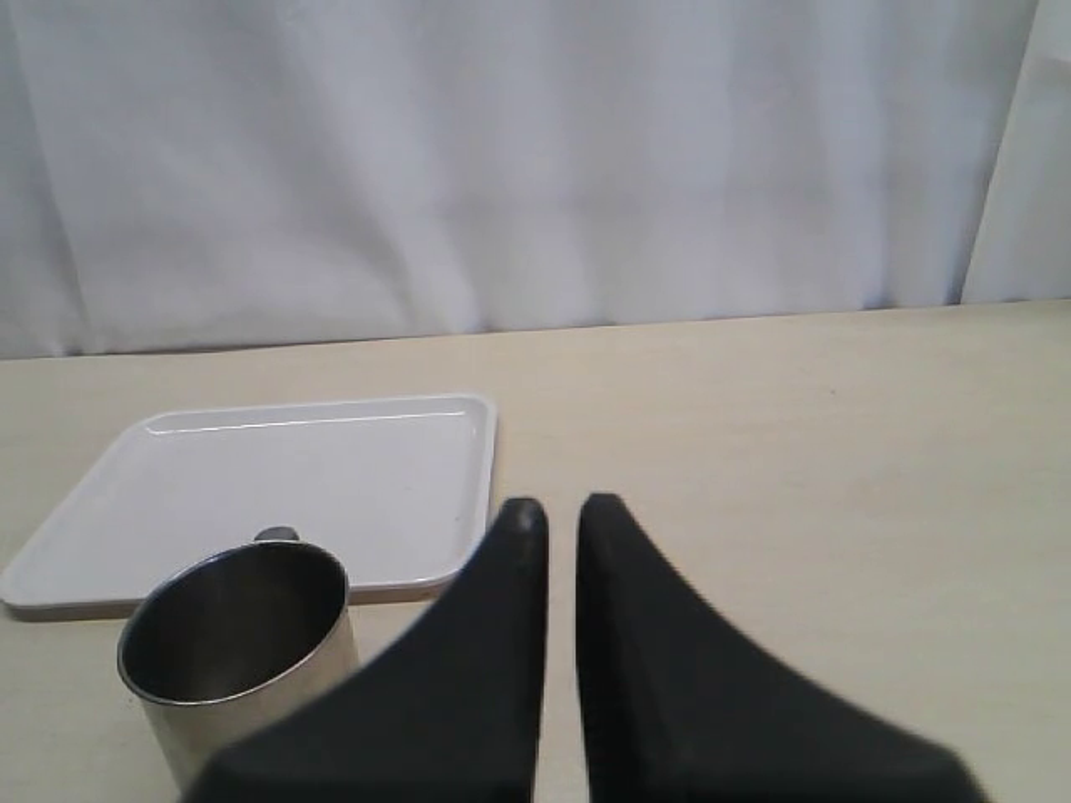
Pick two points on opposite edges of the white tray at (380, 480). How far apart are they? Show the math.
Physical size ~ 27.5 cm
Edges: (54, 510), (487, 494)
Apparent size = sqrt((487 - 54)**2 + (510 - 494)**2) = 433 px
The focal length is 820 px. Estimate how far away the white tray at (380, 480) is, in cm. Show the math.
Distance from the camera = focal length * physical size / apparent size = 820 * 27.5 / 433 = 52.1 cm
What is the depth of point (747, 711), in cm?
6.3
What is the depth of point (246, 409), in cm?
62.0
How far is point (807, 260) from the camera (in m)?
0.70
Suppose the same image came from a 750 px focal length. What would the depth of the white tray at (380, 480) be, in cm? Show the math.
Distance from the camera = focal length * physical size / apparent size = 750 * 27.5 / 433 = 47.6 cm
